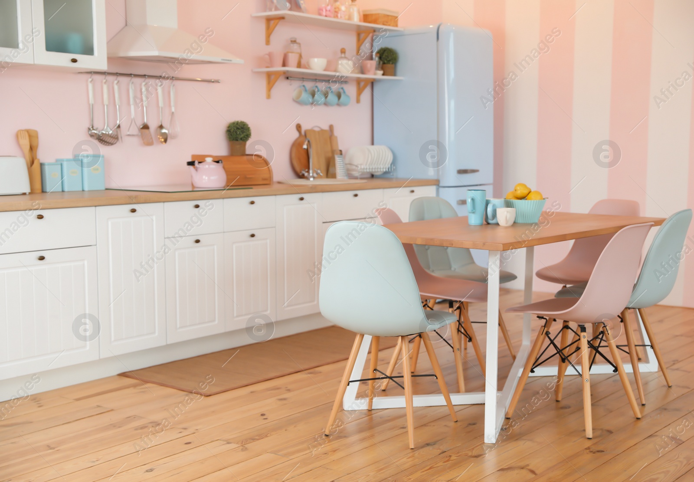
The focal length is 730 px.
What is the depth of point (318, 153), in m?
5.055
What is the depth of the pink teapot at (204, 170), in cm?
393.9
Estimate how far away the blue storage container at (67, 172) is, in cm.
360.9
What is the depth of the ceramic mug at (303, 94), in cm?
487.5
